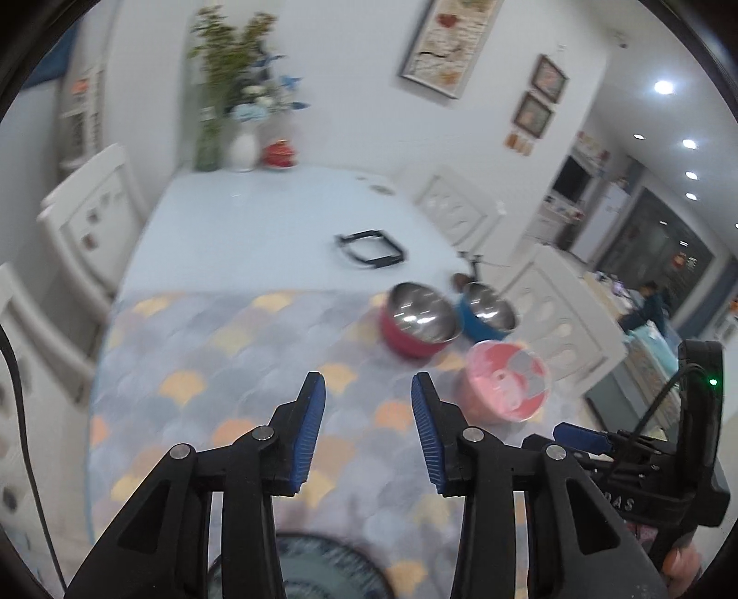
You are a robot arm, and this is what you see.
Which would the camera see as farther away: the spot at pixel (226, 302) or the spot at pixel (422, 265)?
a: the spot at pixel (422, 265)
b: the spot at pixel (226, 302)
a
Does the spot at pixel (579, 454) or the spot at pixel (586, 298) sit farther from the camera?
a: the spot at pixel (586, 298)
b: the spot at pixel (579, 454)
a
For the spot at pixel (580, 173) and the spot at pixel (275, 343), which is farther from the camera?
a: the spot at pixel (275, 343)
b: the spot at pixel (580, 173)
b
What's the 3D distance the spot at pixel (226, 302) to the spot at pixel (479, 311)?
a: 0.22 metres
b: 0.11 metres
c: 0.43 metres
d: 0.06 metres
c
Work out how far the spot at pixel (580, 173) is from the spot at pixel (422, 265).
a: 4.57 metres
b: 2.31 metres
a
